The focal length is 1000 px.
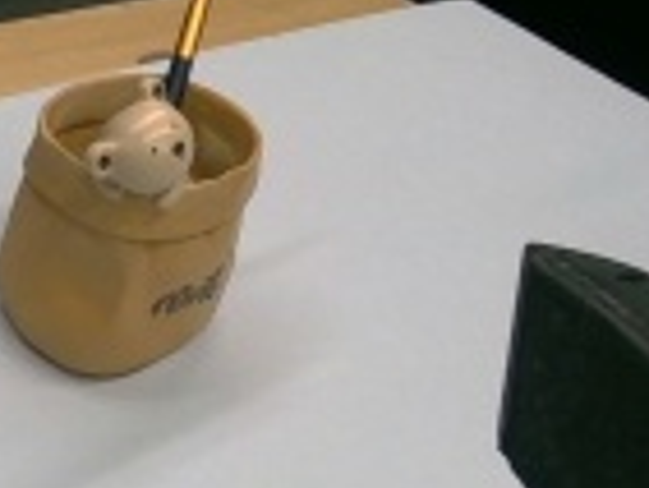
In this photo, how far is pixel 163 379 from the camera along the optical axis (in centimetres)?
34.6

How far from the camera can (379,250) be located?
448mm

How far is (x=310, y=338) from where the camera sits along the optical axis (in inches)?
15.24

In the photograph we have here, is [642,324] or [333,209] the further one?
[333,209]

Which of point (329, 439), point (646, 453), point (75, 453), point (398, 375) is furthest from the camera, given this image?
point (398, 375)

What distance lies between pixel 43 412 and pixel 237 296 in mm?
102

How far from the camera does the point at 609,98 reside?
0.647m

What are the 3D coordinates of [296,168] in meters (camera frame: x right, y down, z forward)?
(-0.015, -0.036, 0.483)

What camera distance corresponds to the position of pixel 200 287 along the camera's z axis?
1.101 feet

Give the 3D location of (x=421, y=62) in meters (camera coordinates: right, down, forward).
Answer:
(0.054, -0.107, 0.615)

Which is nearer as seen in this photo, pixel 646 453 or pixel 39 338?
pixel 646 453

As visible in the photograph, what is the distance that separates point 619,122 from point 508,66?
0.072 metres

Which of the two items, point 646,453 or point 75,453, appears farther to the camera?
point 75,453

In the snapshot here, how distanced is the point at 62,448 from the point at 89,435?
1.1 centimetres

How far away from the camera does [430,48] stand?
635 millimetres

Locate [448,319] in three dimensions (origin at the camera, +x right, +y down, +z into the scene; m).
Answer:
(0.048, 0.031, 0.425)

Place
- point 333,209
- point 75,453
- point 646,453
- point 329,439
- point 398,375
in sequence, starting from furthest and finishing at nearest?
point 333,209 → point 398,375 → point 329,439 → point 75,453 → point 646,453

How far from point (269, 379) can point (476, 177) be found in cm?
20.3

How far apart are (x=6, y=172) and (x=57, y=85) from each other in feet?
0.389

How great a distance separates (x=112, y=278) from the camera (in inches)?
12.14

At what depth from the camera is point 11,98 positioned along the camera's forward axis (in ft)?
1.510

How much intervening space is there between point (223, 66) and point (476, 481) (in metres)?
0.279

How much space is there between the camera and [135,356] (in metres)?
0.331
